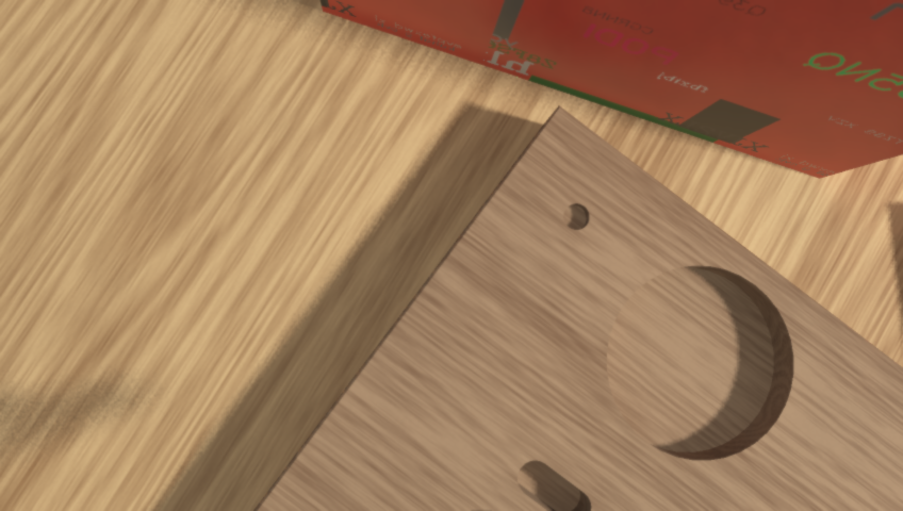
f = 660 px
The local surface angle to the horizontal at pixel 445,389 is 0°.
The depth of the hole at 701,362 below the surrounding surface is 0.9 centimeters.
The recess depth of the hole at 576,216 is 0.3 centimeters.
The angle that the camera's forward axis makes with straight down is 6°.
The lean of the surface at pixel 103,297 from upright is 90°.
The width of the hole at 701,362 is 4.7 centimeters.
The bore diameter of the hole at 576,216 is 0.7 centimeters.
